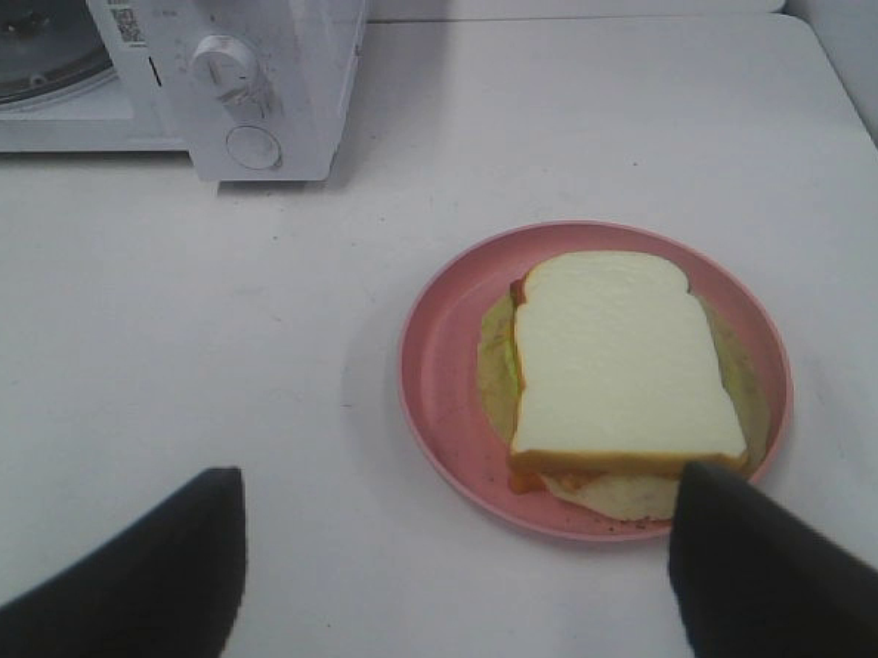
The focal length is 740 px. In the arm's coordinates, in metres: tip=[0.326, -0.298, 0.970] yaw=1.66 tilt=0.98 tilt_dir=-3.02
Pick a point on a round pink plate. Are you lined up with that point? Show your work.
Round pink plate: at (430, 371)
Going straight down, the gripper lands: below the picture
Offset right in the picture ~ -0.019 m
Offset up in the picture ~ 0.179 m
Picture right, in the arm's axes = (cos(yaw), sin(yaw)) = (cos(1.66), sin(1.66)) = (-0.089, 0.996)
Picture up, in the arm's axes = (-sin(yaw), cos(yaw)) = (-0.996, -0.089)
Move = offset right * picture right + offset up * picture up = -0.019 * (-0.089, 0.996) + 0.179 * (-0.996, -0.089) = (-0.177, -0.035) m
Goal = tip + move = (0.326, -0.298) + (-0.177, -0.035) = (0.149, -0.333) m
Length of the move = sqrt((-0.177)**2 + (-0.035)**2) = 0.180 m
Lined up (within 0.02 m)? 0.180 >= 0.02, so no
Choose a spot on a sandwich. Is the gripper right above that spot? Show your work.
Sandwich: at (620, 371)
Going straight down, the gripper lands: below the picture
Offset right in the picture ~ 0.077 m
Offset up in the picture ~ 0.147 m
Picture right, in the arm's axes = (cos(yaw), sin(yaw)) = (cos(1.66), sin(1.66)) = (-0.089, 0.996)
Picture up, in the arm's axes = (-sin(yaw), cos(yaw)) = (-0.996, -0.089)
Move = offset right * picture right + offset up * picture up = 0.077 * (-0.089, 0.996) + 0.147 * (-0.996, -0.089) = (-0.153, 0.064) m
Goal = tip + move = (0.326, -0.298) + (-0.153, 0.064) = (0.173, -0.234) m
Length of the move = sqrt((-0.153)**2 + 0.064**2) = 0.166 m
Lined up (within 0.02 m)? 0.166 >= 0.02, so no
